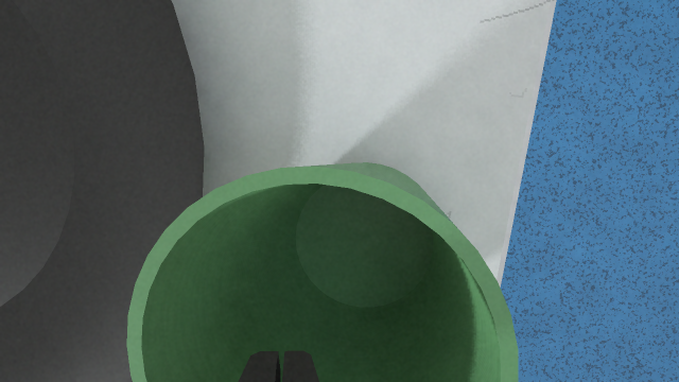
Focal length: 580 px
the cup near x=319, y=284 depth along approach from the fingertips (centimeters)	6.8
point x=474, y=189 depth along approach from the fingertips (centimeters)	8.0
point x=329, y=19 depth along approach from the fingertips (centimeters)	11.2
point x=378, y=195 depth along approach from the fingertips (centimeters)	1.4
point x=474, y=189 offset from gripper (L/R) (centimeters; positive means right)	5.5
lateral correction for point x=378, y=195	right
